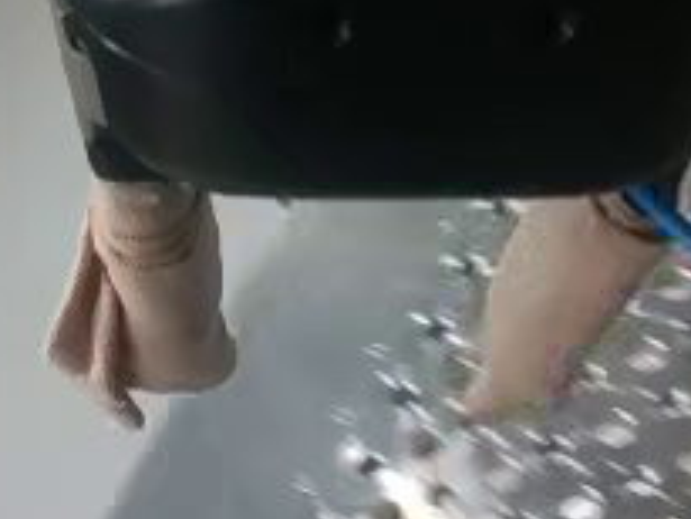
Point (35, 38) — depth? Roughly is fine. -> approximately 141 centimeters
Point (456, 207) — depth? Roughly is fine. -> approximately 28 centimeters
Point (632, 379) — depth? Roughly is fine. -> approximately 24 centimeters
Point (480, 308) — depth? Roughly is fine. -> approximately 27 centimeters
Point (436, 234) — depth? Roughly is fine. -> approximately 28 centimeters
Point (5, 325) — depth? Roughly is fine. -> approximately 119 centimeters
